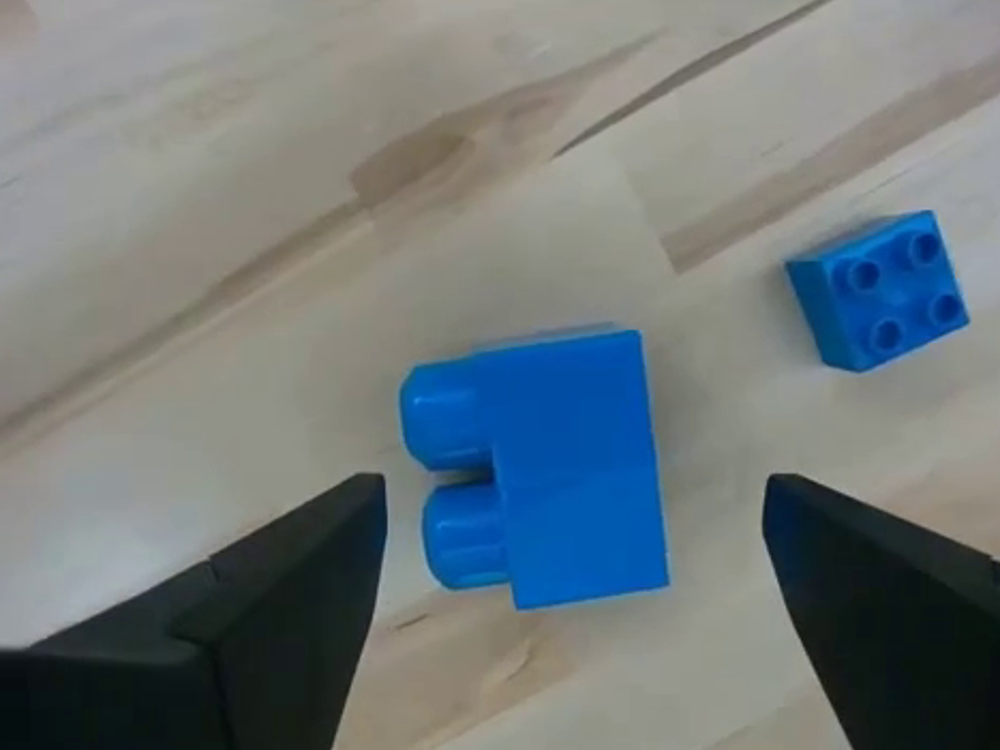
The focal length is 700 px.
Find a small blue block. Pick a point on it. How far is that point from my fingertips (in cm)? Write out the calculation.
Where the fingertips would meet: pixel (580, 500), depth ≈ 11.0 cm
Small blue block: pixel (879, 288), depth ≈ 17.2 cm
Forward = object depth - fingertip depth = 17.2 - 11.0 = 6.2 cm
Right of the fingertips ≈ 8.0 cm
Down from the fingertips ≈ -4.2 cm
Total distance = sqrt(forward^2 + right^2 + down^2) = sqrt(6.2^2 + 8.0^2 + (-4.2)^2) = 11.0 cm
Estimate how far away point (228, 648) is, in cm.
6.1
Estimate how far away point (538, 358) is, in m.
0.160
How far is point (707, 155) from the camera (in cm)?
18.5
